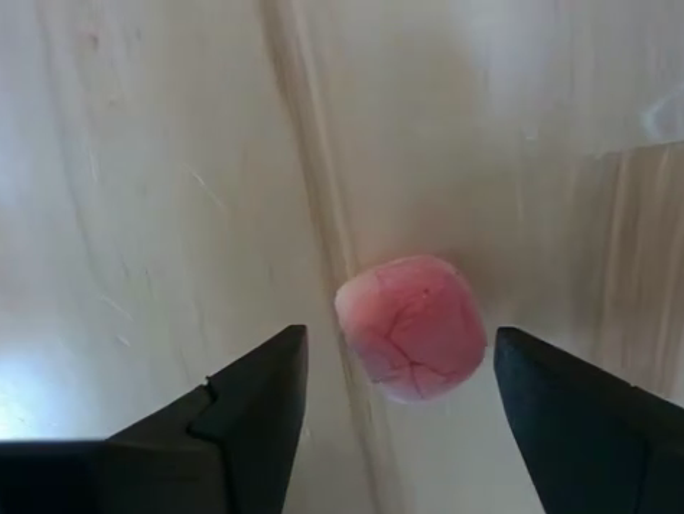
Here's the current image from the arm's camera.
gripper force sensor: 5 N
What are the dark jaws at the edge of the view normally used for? They are used to grasp and hold objects so they can be picked up and moved.
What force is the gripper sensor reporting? 5 N
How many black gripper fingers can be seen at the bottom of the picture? Two
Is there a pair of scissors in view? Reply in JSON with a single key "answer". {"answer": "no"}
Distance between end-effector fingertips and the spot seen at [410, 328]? 2 cm
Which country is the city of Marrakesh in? Morocco
